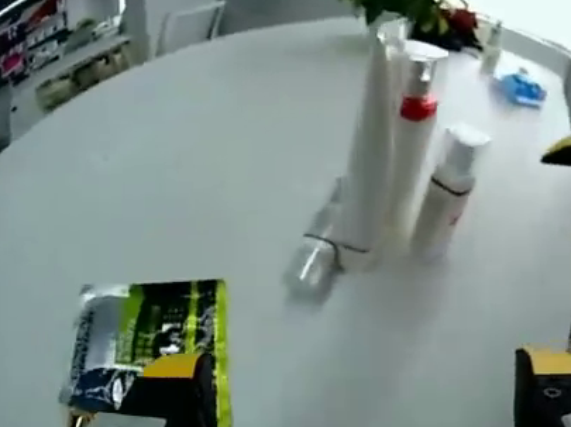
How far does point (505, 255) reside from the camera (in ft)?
0.757

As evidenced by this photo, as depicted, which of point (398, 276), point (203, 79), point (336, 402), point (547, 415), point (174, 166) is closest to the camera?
point (547, 415)

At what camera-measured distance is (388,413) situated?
0.154m

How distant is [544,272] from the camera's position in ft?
0.686

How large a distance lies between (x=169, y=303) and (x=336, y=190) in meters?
0.195

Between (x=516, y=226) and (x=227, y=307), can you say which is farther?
(x=516, y=226)

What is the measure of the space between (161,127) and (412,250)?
16.50 inches

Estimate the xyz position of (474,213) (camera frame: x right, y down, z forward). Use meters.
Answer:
(0.200, -0.002, 0.274)

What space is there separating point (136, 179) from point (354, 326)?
315mm

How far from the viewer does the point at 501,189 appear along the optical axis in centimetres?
30.0

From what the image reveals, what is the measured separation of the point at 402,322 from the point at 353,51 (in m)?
0.773

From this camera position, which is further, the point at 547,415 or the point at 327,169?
the point at 327,169

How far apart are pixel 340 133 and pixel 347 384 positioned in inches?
12.53

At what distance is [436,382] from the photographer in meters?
0.163

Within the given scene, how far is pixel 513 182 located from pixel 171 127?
514mm

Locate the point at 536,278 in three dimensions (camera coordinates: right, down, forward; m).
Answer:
(0.236, 0.062, 0.207)

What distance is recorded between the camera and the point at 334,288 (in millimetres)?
228

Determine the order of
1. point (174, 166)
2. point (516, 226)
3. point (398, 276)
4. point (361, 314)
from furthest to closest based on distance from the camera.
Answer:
point (174, 166), point (516, 226), point (398, 276), point (361, 314)

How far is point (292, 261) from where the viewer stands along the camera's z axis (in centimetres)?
25.0

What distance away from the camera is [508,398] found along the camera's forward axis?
0.459 feet

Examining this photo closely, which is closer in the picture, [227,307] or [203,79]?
[227,307]

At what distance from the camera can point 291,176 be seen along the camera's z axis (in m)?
0.332

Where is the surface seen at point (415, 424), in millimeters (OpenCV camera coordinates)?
(76, 138, 145)
